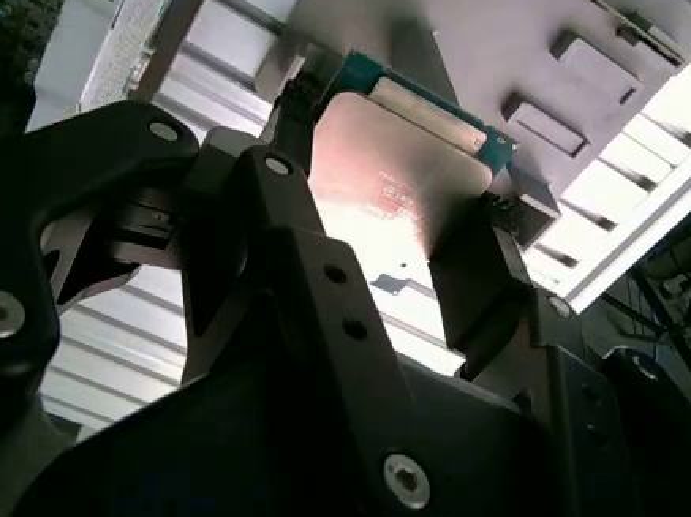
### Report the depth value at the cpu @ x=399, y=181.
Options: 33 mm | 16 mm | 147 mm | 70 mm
147 mm

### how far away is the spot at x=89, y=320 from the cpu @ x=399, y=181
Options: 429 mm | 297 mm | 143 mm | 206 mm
429 mm

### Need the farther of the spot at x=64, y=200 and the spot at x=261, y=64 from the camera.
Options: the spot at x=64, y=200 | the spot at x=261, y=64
the spot at x=261, y=64

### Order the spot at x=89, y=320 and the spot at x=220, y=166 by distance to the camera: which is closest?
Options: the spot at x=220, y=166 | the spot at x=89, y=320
the spot at x=220, y=166

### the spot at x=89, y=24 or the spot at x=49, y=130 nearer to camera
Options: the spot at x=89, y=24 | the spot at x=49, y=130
the spot at x=49, y=130

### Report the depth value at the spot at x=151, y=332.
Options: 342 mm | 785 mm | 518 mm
518 mm

